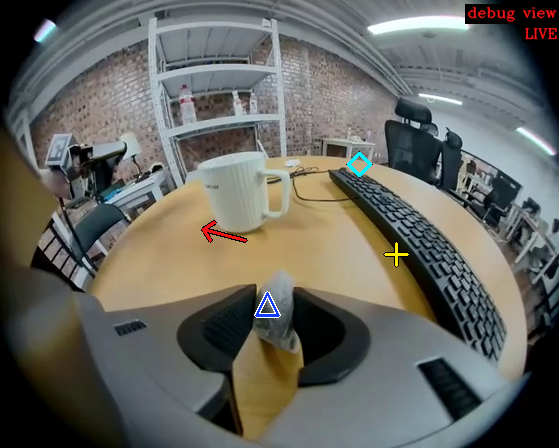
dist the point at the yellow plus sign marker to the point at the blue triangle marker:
16.2 centimetres
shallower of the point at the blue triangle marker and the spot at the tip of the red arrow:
the point at the blue triangle marker
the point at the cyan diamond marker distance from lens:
48.4 centimetres
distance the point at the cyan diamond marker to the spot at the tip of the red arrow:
59.9 centimetres
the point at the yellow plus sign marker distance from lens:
13.1 centimetres
